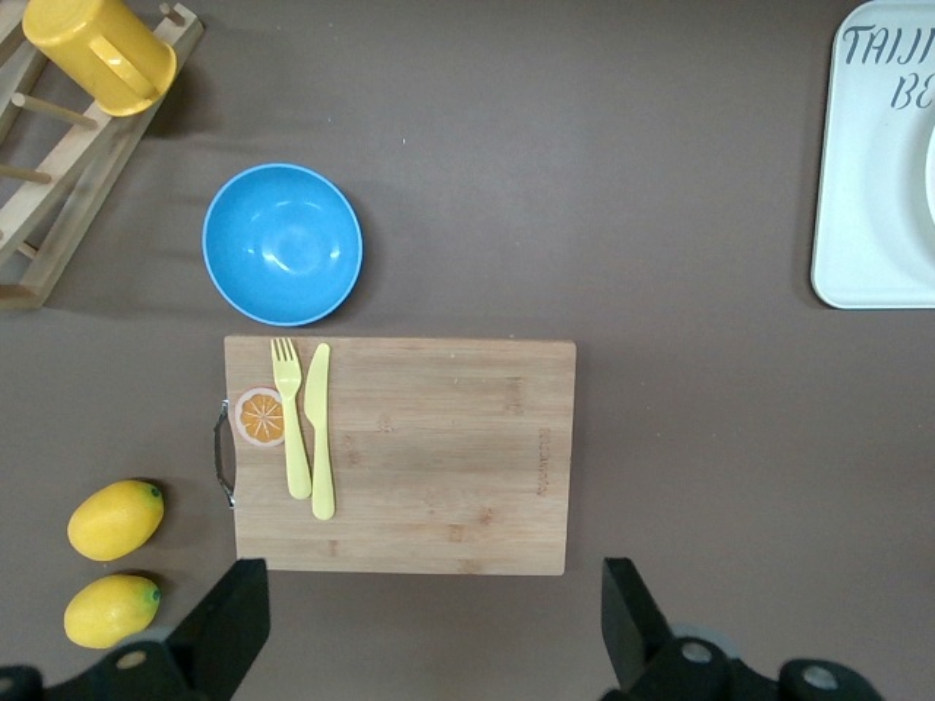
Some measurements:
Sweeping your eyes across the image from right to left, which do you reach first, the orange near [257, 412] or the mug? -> the orange
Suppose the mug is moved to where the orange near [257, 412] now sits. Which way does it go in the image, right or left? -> right
